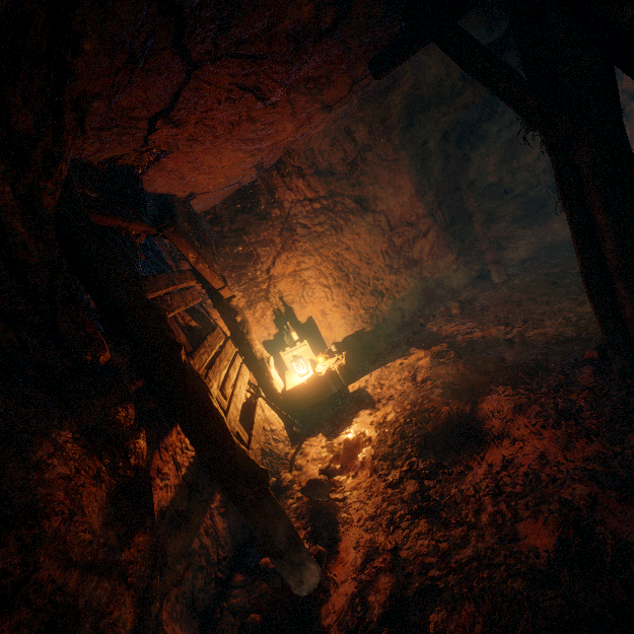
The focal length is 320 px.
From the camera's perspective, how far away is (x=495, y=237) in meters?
7.67

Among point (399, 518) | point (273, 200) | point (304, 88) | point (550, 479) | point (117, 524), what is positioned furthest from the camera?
point (273, 200)

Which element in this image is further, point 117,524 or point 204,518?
point 204,518

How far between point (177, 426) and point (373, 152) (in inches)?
255

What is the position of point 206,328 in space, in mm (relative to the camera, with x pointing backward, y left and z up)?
(-5359, 1818, -186)

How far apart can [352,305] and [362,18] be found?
530cm

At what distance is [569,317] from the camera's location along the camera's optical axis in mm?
5058

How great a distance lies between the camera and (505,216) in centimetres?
808

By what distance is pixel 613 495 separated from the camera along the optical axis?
2.56 meters

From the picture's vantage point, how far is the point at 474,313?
694cm

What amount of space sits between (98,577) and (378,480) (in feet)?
9.61

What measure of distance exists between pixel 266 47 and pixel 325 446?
16.0 ft

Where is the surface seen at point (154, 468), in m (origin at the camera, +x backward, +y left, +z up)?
(-3.21, 1.59, -1.49)

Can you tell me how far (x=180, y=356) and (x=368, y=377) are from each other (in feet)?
13.8

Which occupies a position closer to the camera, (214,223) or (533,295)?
(533,295)

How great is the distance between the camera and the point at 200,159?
460cm

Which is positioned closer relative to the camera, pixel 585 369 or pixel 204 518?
pixel 204 518

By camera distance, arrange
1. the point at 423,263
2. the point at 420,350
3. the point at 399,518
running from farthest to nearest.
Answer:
1. the point at 423,263
2. the point at 420,350
3. the point at 399,518

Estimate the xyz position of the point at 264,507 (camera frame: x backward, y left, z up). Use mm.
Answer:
(-2910, 471, -1707)

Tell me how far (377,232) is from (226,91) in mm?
5001

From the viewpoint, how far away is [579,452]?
3.10 m

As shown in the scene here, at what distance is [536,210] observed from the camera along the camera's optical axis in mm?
7946

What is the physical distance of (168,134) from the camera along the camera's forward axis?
342cm
